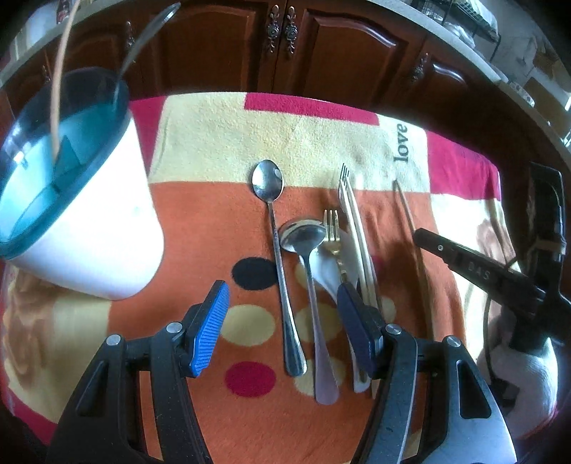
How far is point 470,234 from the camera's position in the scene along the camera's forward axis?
0.23 meters

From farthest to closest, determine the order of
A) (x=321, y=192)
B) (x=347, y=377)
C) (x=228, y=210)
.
(x=321, y=192)
(x=228, y=210)
(x=347, y=377)

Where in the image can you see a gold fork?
(331, 228)

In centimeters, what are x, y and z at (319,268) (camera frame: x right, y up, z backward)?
(3.0, -2.8, -17.3)

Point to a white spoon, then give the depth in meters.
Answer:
(327,268), 0.174 meters

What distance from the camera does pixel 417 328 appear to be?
161 millimetres

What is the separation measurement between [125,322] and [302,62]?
25.79 inches

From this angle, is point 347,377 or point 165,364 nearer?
point 165,364

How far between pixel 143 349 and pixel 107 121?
97 mm

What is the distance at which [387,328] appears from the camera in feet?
0.24

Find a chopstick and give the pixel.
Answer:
(57, 74)

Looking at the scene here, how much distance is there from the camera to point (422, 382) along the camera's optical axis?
13.4cm

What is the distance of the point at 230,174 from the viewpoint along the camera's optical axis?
20.8cm

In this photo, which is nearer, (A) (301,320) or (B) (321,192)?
(A) (301,320)

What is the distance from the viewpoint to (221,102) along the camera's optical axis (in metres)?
0.20

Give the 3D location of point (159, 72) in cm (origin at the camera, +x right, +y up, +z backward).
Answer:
(-35.2, 46.3, -42.9)

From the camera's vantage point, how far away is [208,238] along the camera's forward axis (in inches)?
6.99

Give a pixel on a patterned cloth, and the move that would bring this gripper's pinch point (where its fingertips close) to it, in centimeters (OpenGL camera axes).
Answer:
(213,142), offset (-6.9, 12.8, -7.4)

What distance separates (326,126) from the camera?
220 mm

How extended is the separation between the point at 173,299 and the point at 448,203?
0.34 meters

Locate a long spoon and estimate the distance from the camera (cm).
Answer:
(274, 228), 18.9 cm

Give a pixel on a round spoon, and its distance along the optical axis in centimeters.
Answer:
(303, 232), 18.6 centimeters

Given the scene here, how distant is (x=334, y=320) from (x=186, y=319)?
0.377ft
